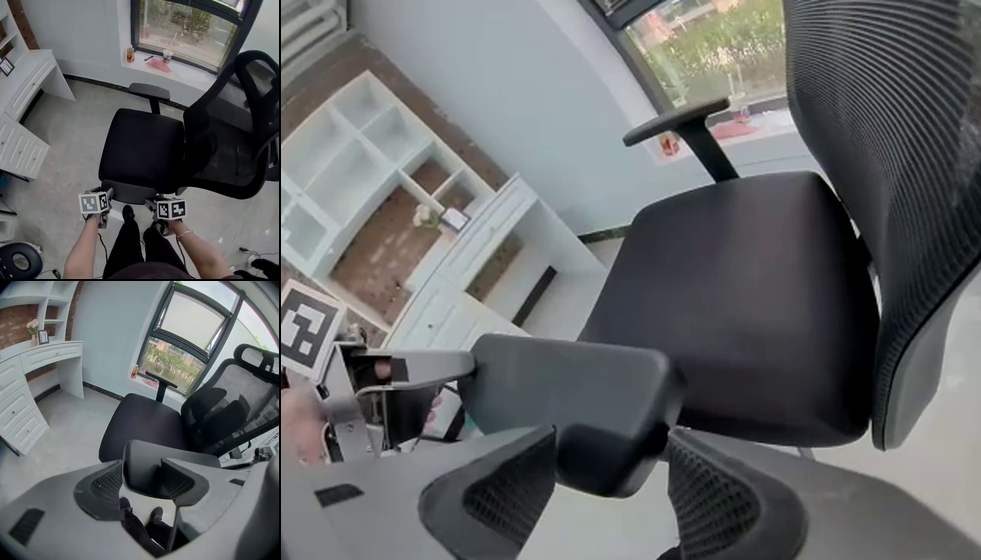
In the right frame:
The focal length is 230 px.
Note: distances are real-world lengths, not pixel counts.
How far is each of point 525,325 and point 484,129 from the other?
1.444 m

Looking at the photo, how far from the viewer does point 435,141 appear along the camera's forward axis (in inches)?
41.09

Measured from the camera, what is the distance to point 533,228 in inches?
58.64

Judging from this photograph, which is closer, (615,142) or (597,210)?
(615,142)

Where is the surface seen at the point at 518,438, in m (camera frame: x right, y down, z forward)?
(-0.045, 0.063, 0.076)

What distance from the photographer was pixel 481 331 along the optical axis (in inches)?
37.34

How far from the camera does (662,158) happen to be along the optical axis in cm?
111.3

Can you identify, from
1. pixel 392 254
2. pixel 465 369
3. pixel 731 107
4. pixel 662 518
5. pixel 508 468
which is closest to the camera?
pixel 508 468

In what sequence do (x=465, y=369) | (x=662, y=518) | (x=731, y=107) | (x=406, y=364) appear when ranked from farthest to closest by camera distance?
(x=731, y=107) → (x=662, y=518) → (x=465, y=369) → (x=406, y=364)

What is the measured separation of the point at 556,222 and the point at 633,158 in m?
0.546

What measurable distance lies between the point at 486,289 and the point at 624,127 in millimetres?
1377

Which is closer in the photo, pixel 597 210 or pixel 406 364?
pixel 406 364

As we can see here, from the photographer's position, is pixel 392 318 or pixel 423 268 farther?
pixel 423 268

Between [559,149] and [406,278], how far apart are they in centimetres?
123.9

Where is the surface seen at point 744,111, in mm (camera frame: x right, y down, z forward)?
(502, -744, 899)

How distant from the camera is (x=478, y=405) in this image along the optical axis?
15.9cm

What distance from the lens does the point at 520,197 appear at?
109.1cm

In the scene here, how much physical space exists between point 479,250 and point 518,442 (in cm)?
110.3

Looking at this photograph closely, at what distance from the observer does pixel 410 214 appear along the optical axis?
1.152m

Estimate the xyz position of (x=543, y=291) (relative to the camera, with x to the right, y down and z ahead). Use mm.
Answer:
(-722, 81, 1878)

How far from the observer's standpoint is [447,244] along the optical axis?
1.270 meters

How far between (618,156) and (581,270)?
850 mm

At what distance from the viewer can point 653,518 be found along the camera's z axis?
2.182 feet
